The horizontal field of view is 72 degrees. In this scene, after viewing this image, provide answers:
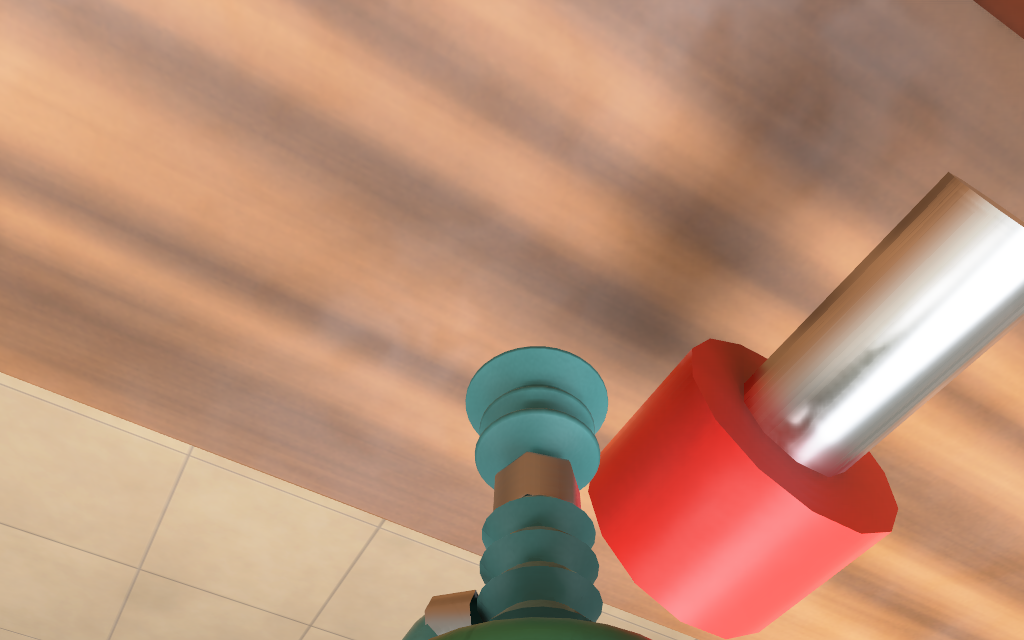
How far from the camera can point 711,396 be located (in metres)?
0.138

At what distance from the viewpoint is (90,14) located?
17.0 centimetres

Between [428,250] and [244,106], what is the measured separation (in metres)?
0.061

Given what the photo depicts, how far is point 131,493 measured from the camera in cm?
142.3

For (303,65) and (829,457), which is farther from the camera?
(303,65)

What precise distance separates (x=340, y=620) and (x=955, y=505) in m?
1.625

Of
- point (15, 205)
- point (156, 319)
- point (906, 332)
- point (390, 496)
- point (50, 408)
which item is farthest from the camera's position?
point (50, 408)

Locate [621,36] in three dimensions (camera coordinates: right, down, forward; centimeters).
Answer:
(2.6, -6.8, 17.0)

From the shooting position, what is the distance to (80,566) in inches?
61.23

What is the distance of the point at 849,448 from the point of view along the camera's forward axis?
5.27 inches

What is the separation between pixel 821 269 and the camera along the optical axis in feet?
0.669

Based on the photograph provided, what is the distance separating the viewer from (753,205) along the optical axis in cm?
19.3

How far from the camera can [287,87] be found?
178mm

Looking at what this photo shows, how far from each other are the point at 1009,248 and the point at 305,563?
160.9cm

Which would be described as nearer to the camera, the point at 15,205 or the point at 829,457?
the point at 829,457

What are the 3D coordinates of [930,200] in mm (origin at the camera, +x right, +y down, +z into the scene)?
(73, -21, 124)

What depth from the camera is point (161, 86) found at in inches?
7.04

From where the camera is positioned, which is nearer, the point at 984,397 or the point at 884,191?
the point at 884,191

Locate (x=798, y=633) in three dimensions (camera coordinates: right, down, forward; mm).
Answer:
(122, 133, 300)

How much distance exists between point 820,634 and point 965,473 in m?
0.100

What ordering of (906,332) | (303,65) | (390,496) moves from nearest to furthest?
(906,332) < (303,65) < (390,496)

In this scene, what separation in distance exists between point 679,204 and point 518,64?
5.8cm

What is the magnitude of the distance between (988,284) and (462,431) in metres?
0.164
